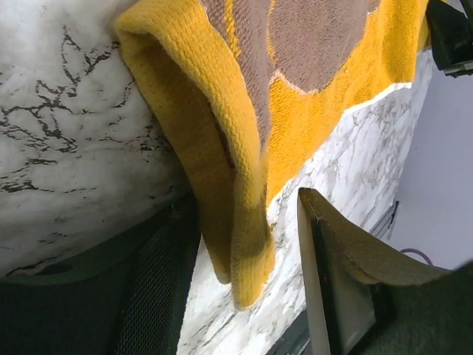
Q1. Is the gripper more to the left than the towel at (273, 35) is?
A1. Yes

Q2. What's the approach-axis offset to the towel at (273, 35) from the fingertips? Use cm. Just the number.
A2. 4.4

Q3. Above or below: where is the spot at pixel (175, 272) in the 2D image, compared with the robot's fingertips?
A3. Below

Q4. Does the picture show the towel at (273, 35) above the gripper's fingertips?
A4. Yes

